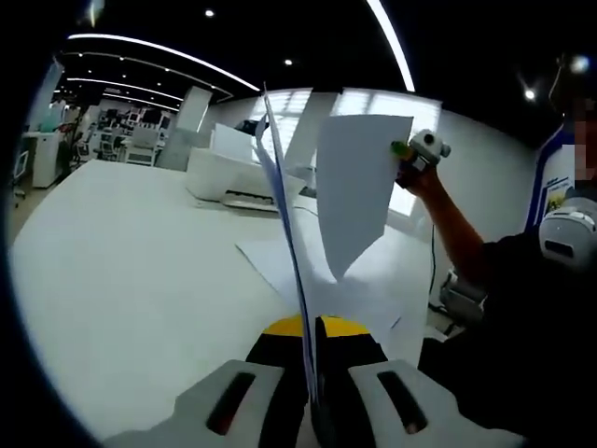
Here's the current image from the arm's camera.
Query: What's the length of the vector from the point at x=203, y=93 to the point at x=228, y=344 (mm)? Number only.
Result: 6075
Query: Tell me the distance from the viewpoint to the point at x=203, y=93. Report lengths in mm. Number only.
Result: 3961
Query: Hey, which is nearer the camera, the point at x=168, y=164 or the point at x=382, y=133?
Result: point at x=382, y=133
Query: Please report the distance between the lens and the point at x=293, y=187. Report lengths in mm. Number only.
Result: 753
